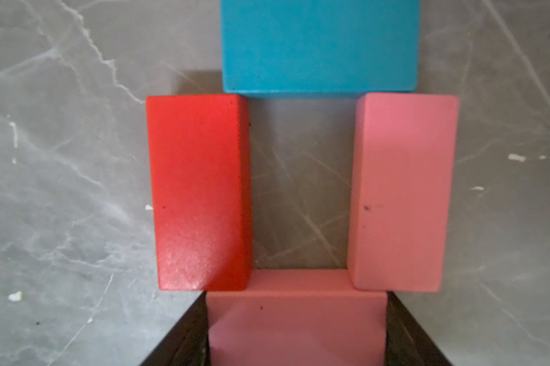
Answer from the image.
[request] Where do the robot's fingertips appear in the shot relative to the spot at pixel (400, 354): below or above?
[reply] above
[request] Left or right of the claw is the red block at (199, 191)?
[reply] left
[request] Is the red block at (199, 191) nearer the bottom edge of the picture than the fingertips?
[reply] nope
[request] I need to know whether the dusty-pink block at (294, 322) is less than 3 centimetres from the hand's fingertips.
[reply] yep
